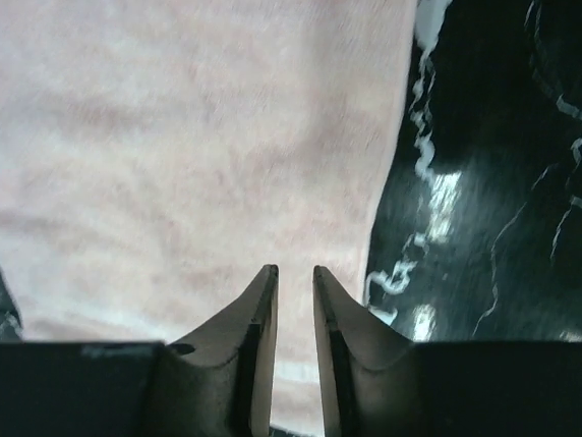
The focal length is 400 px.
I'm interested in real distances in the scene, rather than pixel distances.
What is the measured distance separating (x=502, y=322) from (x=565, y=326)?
1.07 inches

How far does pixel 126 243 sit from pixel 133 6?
0.499 feet

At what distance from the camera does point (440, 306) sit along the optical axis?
0.675 feet

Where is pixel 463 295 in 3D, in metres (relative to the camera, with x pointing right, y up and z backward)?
(0.087, -0.039, -0.197)

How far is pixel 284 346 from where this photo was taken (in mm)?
268

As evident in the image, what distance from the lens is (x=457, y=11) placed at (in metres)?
0.141

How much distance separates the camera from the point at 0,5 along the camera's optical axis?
0.214 meters

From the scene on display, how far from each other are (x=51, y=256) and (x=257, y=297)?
279 millimetres

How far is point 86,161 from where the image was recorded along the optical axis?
9.81 inches

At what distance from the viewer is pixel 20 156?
10.63 inches

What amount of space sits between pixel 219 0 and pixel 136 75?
62 millimetres

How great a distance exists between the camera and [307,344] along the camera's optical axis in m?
0.258

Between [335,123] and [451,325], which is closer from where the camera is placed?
[335,123]

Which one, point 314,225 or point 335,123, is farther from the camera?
point 314,225

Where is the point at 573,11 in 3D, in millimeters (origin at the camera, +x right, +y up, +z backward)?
(93, 68, -129)

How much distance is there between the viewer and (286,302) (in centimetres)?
24.6

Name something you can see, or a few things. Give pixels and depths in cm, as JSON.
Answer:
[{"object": "pink towel", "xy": [173, 126], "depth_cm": 21.1}]

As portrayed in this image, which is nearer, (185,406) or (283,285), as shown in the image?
(185,406)
